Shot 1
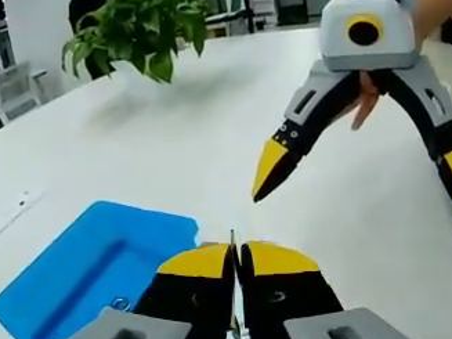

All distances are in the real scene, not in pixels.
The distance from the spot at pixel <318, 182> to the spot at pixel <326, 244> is 10.1 cm.
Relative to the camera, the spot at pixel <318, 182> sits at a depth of 33.9 cm.
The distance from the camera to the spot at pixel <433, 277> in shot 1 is 18.7 cm.
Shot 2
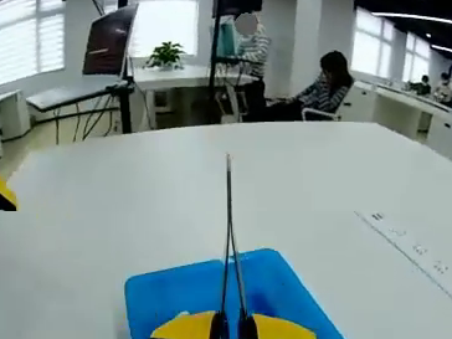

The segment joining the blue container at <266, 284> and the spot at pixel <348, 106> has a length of 321.3 cm.
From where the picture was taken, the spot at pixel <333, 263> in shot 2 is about 25.1 cm away.
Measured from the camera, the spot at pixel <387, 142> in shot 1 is 37.4 cm away.
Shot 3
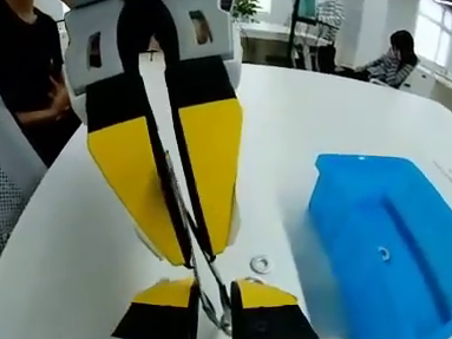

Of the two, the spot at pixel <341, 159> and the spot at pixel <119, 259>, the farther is the spot at pixel <341, 159>.
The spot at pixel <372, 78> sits 173.4 cm from the camera.
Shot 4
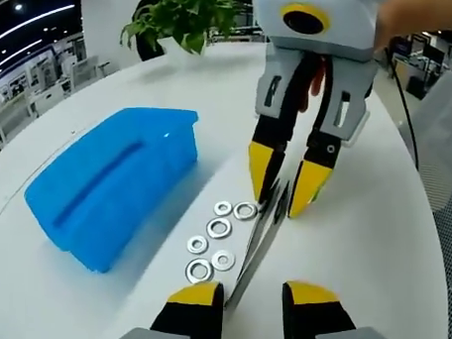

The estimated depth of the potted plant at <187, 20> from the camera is 49.5 cm.
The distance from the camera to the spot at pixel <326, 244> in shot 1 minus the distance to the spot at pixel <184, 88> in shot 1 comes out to -53.2 cm.
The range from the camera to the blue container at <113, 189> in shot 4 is 12.8 cm.
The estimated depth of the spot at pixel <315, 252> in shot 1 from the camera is 25.1 cm.
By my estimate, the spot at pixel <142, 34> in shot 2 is 366.3 cm from the camera.
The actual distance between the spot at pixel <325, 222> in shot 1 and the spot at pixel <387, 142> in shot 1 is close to 18.4 cm.
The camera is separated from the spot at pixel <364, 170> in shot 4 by 19.4 cm.
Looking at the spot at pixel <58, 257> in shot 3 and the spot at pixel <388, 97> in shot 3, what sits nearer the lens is the spot at pixel <58, 257> in shot 3.
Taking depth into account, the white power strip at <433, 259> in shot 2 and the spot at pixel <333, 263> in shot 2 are 15.4 cm apart.
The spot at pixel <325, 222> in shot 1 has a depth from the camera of 28.0 cm.
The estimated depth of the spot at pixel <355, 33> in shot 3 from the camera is 358.4 cm.
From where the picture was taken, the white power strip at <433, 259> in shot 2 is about 24.5 cm away.
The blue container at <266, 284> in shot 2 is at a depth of 20.0 cm.
